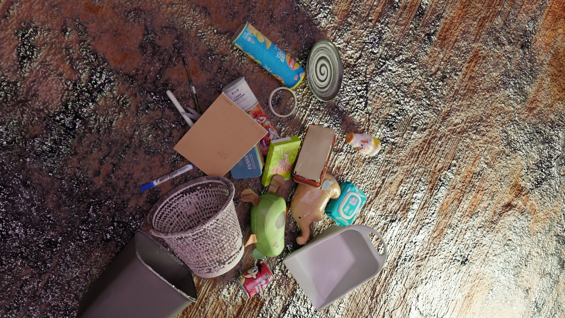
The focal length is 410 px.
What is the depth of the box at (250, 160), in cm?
107.6
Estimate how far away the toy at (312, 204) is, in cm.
120.4
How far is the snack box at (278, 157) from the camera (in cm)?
112.5
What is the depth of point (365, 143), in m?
1.231
